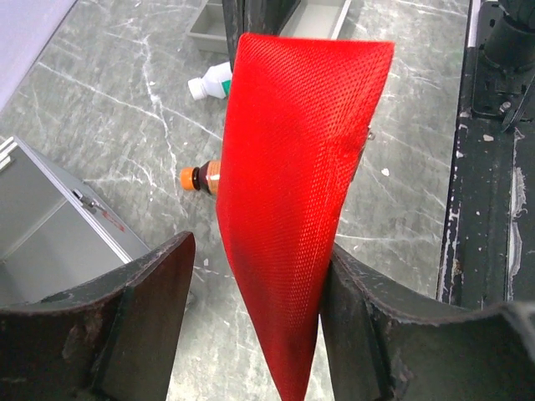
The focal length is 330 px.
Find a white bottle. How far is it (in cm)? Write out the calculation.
Location: (214, 83)
Edges: (208, 71), (215, 96)
Size in pixels = sqrt((215 - 208)^2 + (96 - 71)^2) = 26 px
Real size ≈ 3.6 cm
Depth = focal length * real size / size in pixels = 330 * 3.6 / 26 = 45.7 cm
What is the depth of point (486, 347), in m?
0.035
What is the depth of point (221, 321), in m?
0.364
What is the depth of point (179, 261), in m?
0.122
